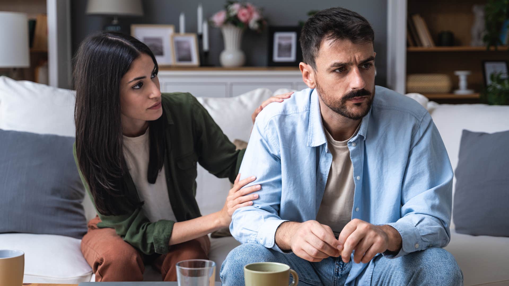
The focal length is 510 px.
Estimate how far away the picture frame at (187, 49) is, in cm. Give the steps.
Edge pixels: (185, 33), (185, 66)
True span ≈ 25.8 cm
Span in the image = 66 − 33 = 33 px
Distance = focal length × true span ÷ span in the image = 510 × 25.8 ÷ 33 = 398.7 cm
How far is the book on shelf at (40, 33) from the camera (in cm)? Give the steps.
Edge pixels: (41, 14), (39, 51)
True span ≈ 28.4 cm
Span in the image = √((41 − 39)² + (51 − 14)²) = 37 px
Distance = focal length × true span ÷ span in the image = 510 × 28.4 ÷ 37 = 391.5 cm
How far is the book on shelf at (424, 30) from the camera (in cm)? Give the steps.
Edge pixels: (414, 14), (429, 47)
True span ≈ 27.7 cm
Span in the image = √((429 − 414)² + (47 − 14)²) = 36 px
Distance = focal length × true span ÷ span in the image = 510 × 27.7 ÷ 36 = 392.4 cm
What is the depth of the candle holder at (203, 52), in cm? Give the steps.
Edge pixels: (202, 34), (204, 66)
True span ≈ 26.4 cm
Span in the image = √((204 − 202)² + (66 − 34)²) = 32 px
Distance = focal length × true span ÷ span in the image = 510 × 26.4 ÷ 32 = 420.8 cm
